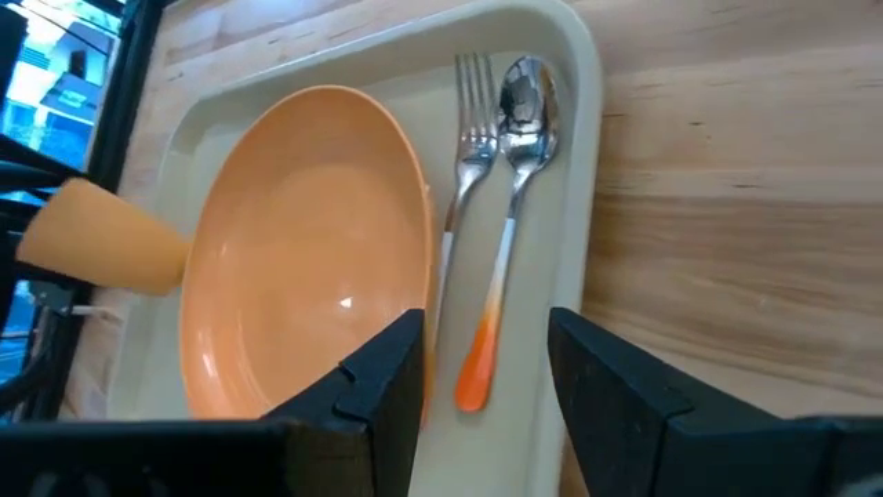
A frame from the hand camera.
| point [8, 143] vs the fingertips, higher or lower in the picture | higher |
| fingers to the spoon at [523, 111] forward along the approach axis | 5.9 inches |
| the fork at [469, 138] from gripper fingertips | 6.6 inches |
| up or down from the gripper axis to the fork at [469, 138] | up |
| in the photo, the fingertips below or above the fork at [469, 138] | below |
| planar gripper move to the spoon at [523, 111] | right: 1.1 inches and up: 1.6 inches |
